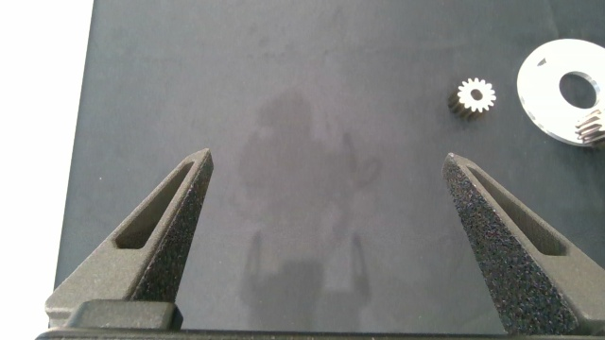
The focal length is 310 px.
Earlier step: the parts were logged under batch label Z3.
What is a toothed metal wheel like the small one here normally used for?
It is used to pass turning motion from one machine part to another.
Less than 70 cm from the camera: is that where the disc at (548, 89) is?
Yes.
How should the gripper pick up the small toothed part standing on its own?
Close the jaws gently on opposite sides of it and keep it level while lifting.
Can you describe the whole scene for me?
Two dark gripper jaws reach in over a dark, flat surface with a bright white area along the left side. Near the upper right are a small toothed metal part and a flat metal ring, with another toothed part at the right edge. A soft shadow falls across the middle of the surface.
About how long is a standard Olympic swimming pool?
50 metres.
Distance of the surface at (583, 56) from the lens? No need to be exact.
Roughly 38 cm.
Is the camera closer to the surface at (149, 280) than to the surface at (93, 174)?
Yes.
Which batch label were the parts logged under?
Batch label Z3.
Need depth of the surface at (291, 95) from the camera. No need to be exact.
It's 36 cm away.
